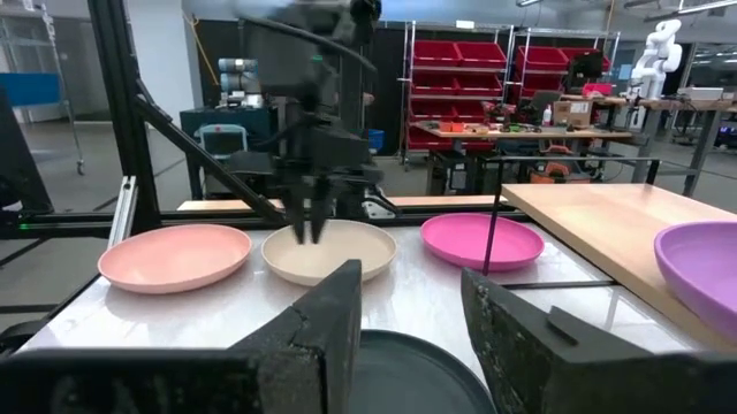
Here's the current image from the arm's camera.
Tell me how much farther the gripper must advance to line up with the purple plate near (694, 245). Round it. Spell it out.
Thirteen centimetres.
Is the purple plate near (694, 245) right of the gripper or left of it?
Right.
